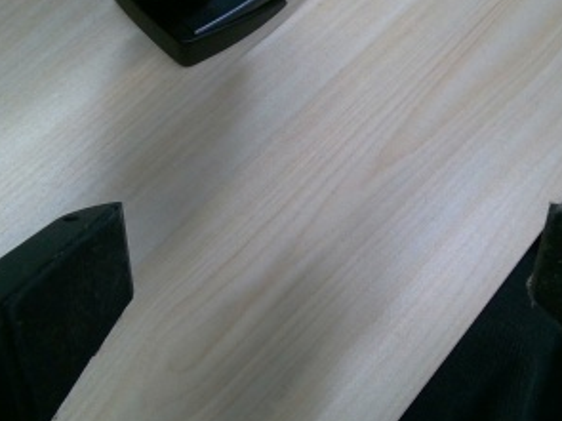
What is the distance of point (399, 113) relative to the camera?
17.1cm

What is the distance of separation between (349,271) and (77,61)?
13.1 centimetres

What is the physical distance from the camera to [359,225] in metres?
0.160

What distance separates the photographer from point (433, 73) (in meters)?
0.176

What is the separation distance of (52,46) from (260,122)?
8.3cm

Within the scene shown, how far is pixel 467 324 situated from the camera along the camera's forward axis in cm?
15.7

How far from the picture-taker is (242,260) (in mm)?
153

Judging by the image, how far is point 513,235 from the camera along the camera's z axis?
0.545ft

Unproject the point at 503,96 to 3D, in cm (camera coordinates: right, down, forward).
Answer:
(9.9, -5.1, 17.8)

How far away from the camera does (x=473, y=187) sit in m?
0.168

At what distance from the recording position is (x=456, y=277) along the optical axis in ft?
0.525

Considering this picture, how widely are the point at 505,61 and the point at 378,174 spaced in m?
0.083

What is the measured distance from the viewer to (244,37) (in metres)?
0.170

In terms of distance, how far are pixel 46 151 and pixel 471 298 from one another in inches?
6.68

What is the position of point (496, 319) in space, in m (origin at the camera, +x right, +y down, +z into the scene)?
(0.086, 0.043, 0.159)

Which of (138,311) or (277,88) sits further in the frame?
(277,88)

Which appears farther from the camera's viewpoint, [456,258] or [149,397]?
[456,258]

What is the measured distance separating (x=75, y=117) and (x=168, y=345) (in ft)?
0.296

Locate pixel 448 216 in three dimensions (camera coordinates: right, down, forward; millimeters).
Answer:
(68, 2, 165)

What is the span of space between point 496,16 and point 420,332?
14.7cm

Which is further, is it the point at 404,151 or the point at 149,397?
the point at 404,151
